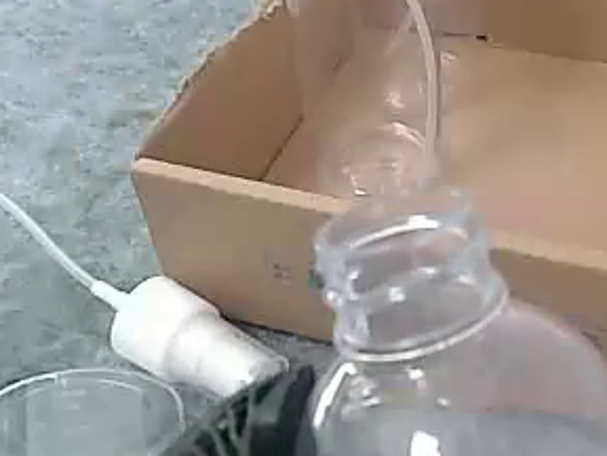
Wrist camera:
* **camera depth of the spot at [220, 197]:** 28.9 cm
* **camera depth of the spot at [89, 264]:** 37.7 cm
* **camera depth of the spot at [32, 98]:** 45.8 cm
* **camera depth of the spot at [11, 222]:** 39.9 cm
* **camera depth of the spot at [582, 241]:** 34.6 cm
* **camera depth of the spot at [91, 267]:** 37.5 cm
